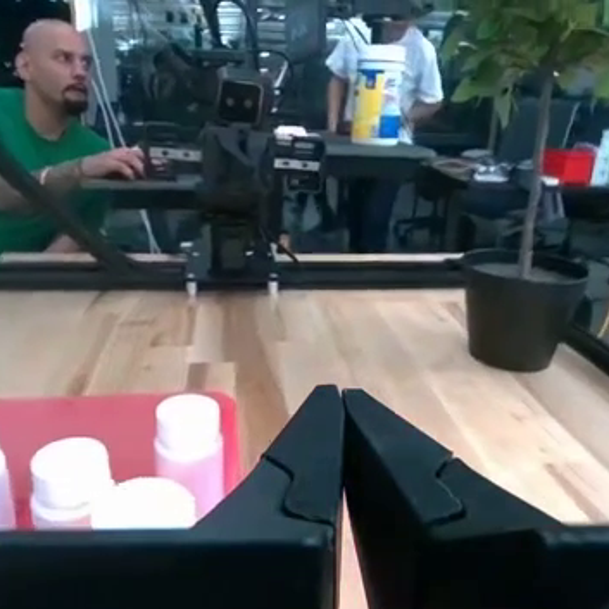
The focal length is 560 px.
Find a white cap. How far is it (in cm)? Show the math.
Location: (71, 471)
Endpoints: (67, 439), (74, 506)
Span in the image = sqrt((74 - 67)**2 + (506 - 439)**2) = 67 px
Physical span ~ 3.5 cm
Depth = focal length * physical span / span in the image = 560 * 3.5 / 67 = 29.3 cm
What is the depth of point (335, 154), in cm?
133.4
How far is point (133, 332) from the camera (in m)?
0.630
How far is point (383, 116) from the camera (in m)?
1.384
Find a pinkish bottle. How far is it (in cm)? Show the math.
Location: (187, 414)
Endpoints: (156, 458), (222, 454)
Span in the image = sqrt((222 - 156)**2 + (458 - 454)**2) = 66 px
Physical span ~ 3.8 cm
Depth = focal length * physical span / span in the image = 560 * 3.8 / 66 = 32.2 cm
